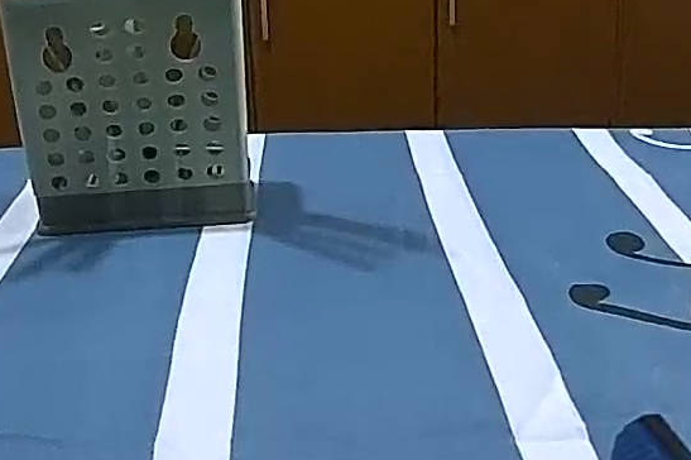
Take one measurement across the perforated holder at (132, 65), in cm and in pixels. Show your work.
Real span: about 12.7 cm
Edge pixels: (15, 103), (245, 88)
Span in the image = sqrt((245 - 15)^2 + (103 - 88)^2) = 230 px
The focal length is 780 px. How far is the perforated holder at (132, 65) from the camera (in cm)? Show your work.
Distance from the camera = focal length * real span / span in the image = 780 * 12.7 / 230 = 43.1 cm
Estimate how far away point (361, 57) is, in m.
1.55
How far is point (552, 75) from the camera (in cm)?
158.8
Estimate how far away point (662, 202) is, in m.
0.45
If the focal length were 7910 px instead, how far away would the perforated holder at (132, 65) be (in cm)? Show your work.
Distance from the camera = focal length * real span / span in the image = 7910 * 12.7 / 230 = 436.8 cm
